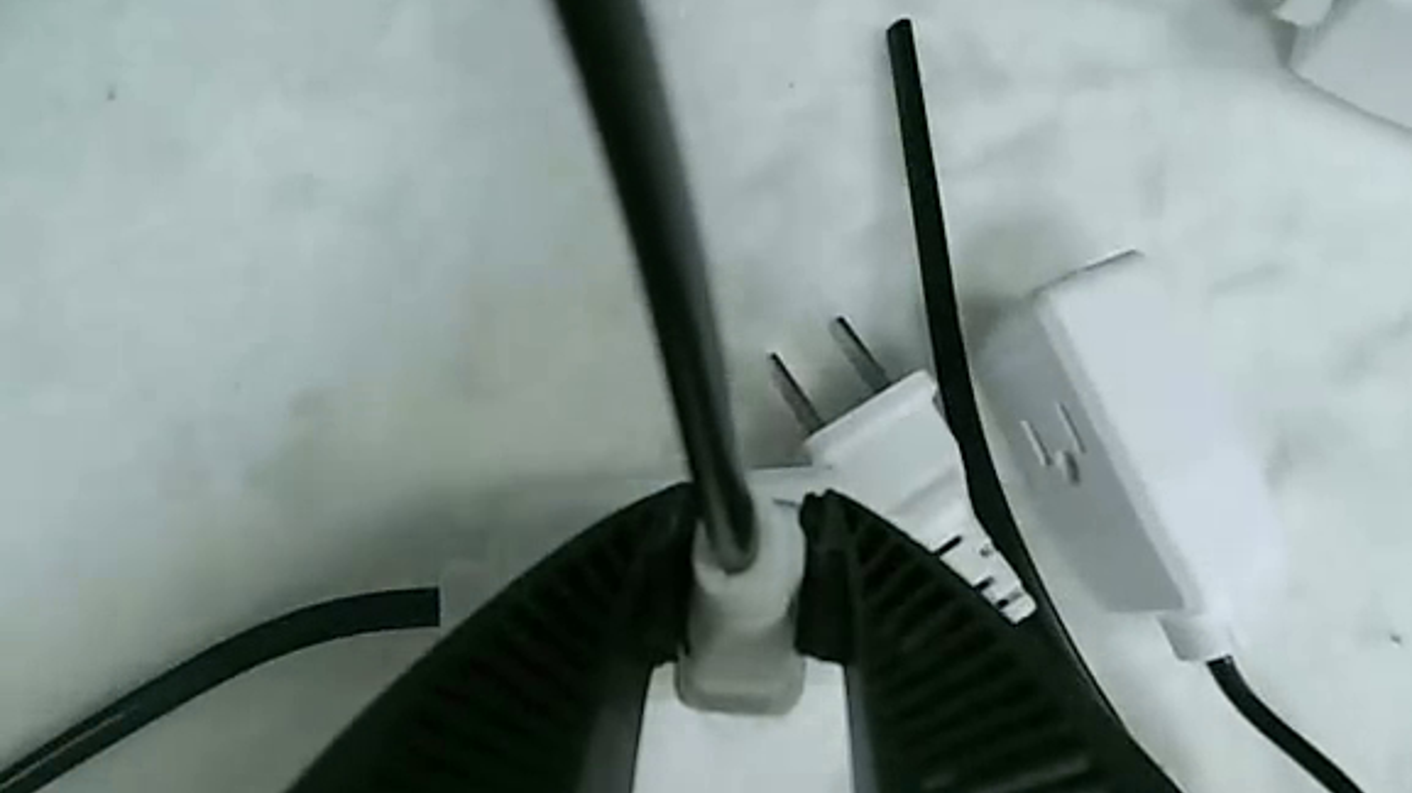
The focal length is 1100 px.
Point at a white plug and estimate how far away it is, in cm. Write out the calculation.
Location: (1144, 473)
Edges: (1045, 287), (1227, 640)
Size in pixels = √((1227 - 1045)² + (640 - 287)²) = 397 px
Real size ≈ 5.3 cm
Depth = focal length · real size / size in pixels = 1100 · 5.3 / 397 = 14.7 cm
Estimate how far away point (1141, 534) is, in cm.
14.7
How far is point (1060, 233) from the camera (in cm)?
18.5
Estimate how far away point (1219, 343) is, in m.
0.182
